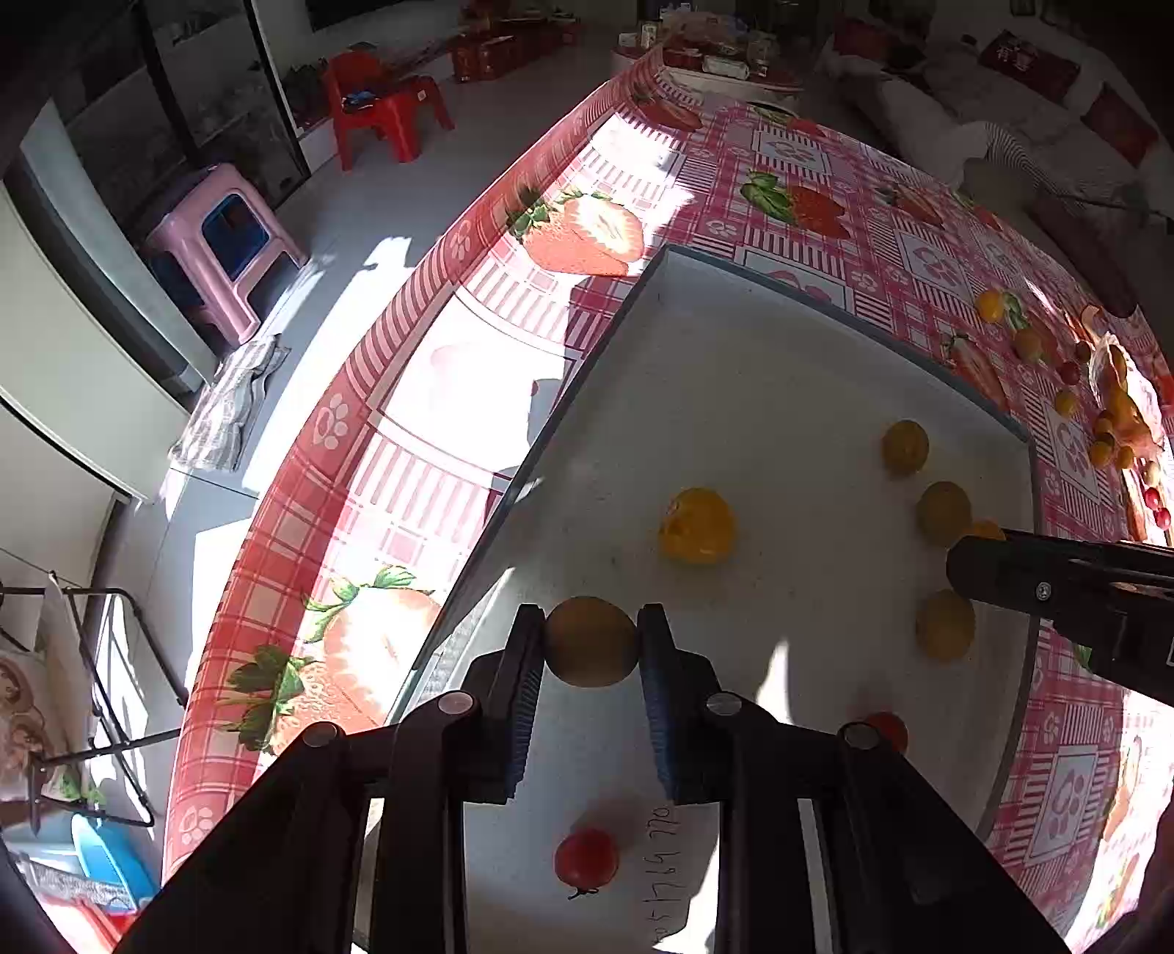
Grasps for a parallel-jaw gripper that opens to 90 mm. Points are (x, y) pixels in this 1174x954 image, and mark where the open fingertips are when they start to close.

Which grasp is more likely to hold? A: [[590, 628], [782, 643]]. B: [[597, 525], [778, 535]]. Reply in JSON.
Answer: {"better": "B", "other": "misses"}

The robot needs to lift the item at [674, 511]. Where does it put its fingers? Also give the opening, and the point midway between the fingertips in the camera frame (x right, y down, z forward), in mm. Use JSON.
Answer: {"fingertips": [[639, 499], [748, 576]], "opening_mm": 46, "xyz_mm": [35, 12, 151]}

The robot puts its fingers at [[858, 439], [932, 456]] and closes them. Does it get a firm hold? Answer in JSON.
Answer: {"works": true}

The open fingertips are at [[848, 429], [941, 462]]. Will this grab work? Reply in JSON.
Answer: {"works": true}

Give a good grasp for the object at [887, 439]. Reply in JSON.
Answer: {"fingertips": [[847, 453], [941, 454]]}

